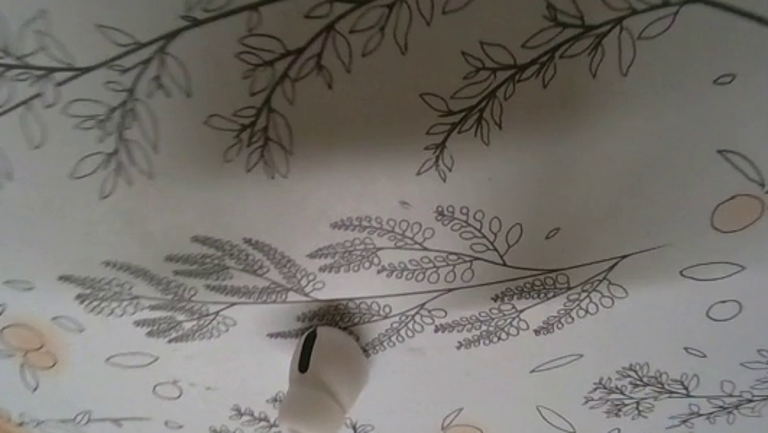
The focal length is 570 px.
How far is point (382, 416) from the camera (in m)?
0.130
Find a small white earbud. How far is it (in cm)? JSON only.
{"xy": [321, 383], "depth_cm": 10.6}
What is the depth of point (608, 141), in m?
0.091
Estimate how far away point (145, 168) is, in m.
0.095
